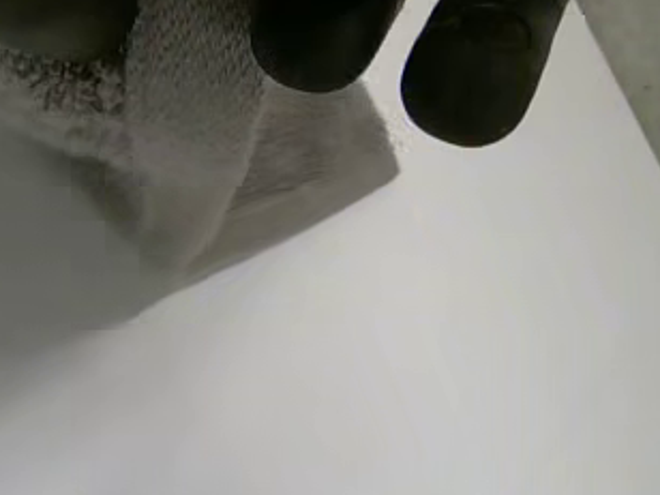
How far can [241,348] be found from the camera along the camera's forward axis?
1.124ft

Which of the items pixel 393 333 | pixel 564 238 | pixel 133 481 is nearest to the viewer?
pixel 133 481

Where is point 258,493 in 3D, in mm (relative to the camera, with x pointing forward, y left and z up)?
(329, 28, -92)

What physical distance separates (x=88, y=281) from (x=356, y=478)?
0.15 meters

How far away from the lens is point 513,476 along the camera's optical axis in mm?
456

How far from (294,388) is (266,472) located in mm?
38

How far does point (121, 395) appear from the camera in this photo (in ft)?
0.97

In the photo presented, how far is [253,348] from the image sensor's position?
0.35m

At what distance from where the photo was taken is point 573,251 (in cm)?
58.0

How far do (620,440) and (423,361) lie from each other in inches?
7.30

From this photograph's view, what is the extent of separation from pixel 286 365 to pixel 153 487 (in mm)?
84

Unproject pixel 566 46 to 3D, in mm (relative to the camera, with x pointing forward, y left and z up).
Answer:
(675, -183, 158)

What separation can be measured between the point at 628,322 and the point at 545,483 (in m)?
0.17

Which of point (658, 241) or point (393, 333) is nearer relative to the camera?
point (393, 333)

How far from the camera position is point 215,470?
317mm

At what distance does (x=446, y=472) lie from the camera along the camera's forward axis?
418mm

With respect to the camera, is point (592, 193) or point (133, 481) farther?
point (592, 193)

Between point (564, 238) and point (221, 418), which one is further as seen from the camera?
point (564, 238)

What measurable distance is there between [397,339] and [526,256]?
0.15m

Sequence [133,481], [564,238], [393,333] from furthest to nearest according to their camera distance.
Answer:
[564,238] → [393,333] → [133,481]

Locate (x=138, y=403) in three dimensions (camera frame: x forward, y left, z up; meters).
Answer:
(0.300, 0.068, -0.055)

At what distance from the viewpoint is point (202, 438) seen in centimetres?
31.6

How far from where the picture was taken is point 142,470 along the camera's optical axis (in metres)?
0.29
